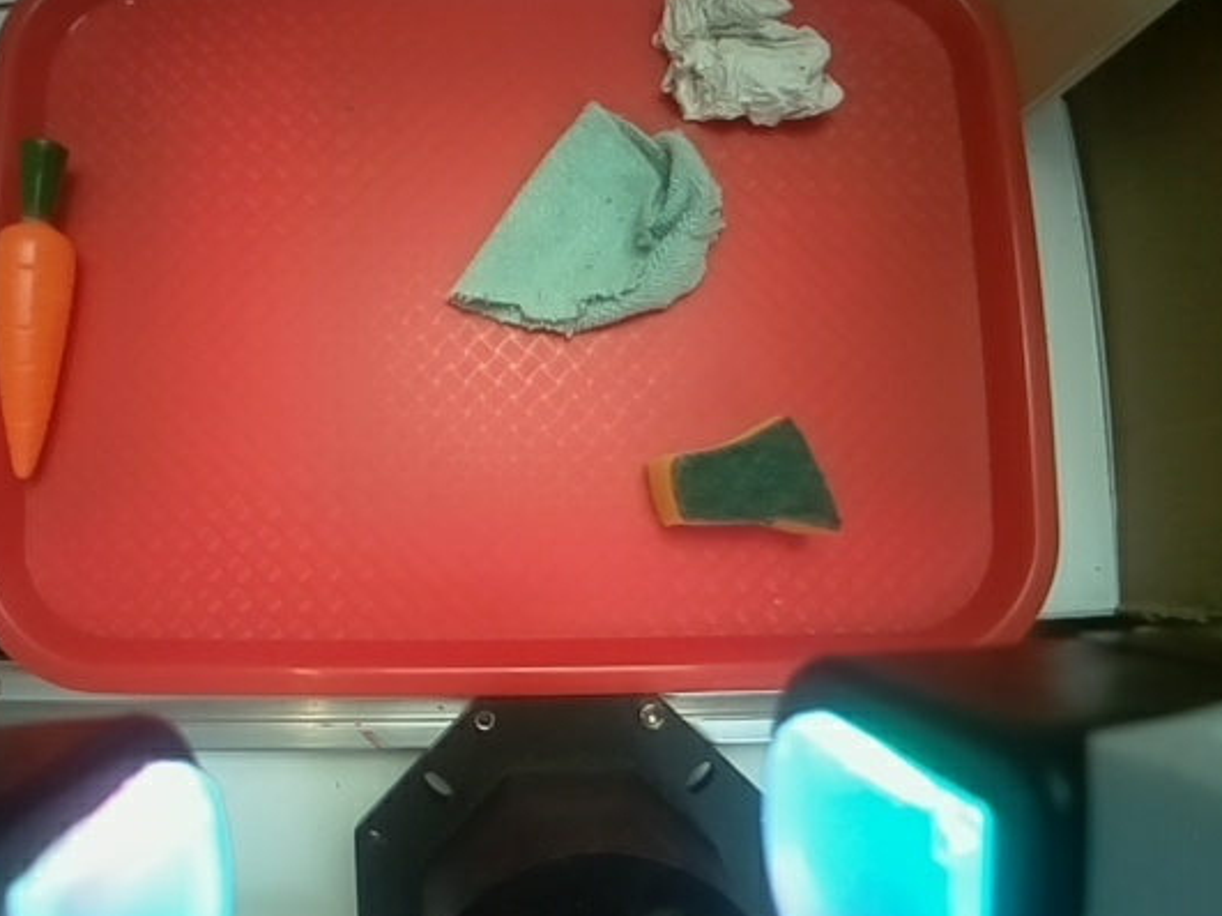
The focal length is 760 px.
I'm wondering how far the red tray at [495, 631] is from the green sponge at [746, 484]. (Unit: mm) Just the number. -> 105
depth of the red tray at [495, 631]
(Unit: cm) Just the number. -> 28
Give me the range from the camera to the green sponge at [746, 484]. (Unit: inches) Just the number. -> 10
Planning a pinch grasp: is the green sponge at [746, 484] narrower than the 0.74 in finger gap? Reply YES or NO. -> NO.
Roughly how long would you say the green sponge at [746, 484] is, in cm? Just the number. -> 6
